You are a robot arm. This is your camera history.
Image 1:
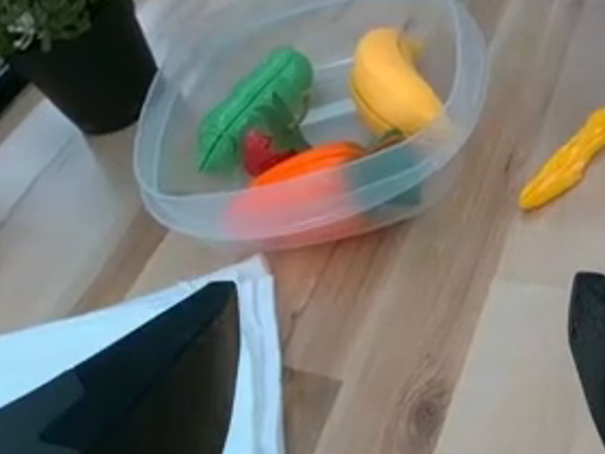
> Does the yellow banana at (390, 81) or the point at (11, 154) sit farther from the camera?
point at (11, 154)
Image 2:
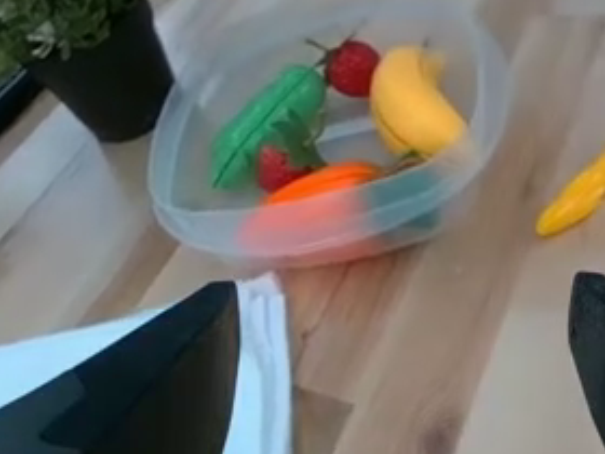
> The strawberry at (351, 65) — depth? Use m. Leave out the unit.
0.388
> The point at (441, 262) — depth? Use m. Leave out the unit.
0.315
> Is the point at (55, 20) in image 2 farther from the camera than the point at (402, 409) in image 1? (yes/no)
yes
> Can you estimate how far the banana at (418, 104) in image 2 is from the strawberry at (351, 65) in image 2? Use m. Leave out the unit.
0.069
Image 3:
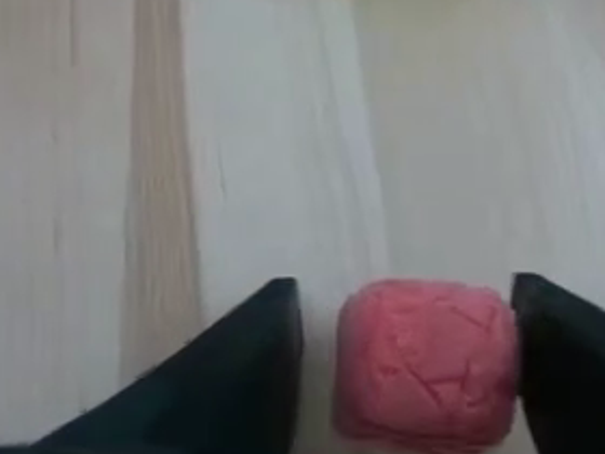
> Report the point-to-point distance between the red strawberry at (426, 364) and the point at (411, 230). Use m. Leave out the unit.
0.042
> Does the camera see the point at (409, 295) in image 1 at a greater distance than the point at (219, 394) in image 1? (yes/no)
yes
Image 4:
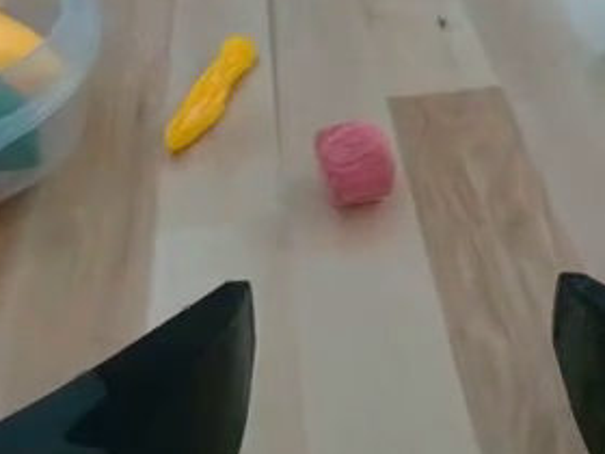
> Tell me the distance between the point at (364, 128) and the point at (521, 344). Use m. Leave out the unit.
0.084
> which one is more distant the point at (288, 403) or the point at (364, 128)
point at (364, 128)
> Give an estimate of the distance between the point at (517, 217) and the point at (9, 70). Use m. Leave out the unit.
0.172
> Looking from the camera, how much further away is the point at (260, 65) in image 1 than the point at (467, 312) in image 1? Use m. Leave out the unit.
0.107
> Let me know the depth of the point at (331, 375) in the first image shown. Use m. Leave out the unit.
0.293
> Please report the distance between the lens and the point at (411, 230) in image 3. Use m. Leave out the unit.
0.129
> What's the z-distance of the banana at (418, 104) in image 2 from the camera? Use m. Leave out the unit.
0.332
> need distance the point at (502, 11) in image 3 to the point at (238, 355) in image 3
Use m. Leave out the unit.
0.111
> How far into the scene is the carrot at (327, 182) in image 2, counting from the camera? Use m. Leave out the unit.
0.307
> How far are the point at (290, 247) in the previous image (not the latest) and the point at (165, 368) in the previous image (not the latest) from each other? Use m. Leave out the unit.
0.051
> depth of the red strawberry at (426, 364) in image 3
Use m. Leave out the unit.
0.090
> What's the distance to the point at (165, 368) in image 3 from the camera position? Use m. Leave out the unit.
0.077
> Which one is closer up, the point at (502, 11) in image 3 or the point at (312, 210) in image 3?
point at (312, 210) in image 3
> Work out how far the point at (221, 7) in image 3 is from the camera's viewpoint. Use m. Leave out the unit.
0.145
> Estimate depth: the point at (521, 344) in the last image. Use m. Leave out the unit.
0.206
